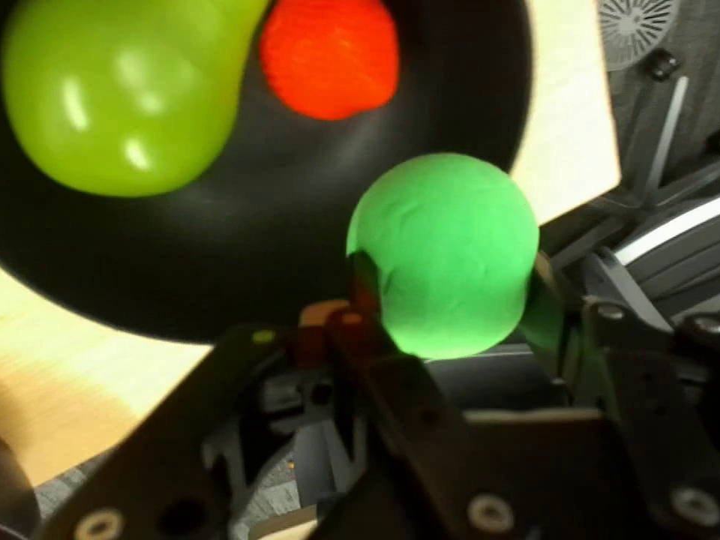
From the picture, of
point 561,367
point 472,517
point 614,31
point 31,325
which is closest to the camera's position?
point 472,517

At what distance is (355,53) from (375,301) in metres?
0.08

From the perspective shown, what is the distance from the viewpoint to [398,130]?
23.0 cm

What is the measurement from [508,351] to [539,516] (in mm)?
1151

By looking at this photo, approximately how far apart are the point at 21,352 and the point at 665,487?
302 millimetres

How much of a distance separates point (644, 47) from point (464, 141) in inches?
49.78

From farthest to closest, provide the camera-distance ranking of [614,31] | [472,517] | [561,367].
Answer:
[614,31], [561,367], [472,517]

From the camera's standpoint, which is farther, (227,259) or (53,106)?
(227,259)

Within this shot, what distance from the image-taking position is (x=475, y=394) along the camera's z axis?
125.0 cm

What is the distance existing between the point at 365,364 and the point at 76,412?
287mm

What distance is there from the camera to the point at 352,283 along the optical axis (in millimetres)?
148

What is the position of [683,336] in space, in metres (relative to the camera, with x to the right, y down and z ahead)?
(0.073, 0.015, 0.123)

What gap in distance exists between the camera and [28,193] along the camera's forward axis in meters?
0.18

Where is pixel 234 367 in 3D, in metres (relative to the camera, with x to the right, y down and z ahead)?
(-0.024, 0.019, 0.106)

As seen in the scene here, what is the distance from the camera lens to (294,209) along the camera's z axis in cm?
24.3

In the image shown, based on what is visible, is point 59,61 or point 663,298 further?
point 663,298

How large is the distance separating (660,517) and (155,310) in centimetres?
17.5

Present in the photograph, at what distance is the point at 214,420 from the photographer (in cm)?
9.1

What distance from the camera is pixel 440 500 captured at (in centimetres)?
6.9

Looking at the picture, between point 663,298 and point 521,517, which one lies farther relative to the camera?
point 663,298

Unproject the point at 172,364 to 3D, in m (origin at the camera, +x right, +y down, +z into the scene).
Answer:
(-0.107, 0.054, 0.315)

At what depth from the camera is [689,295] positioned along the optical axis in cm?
100.4

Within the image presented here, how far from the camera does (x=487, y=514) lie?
0.07 metres
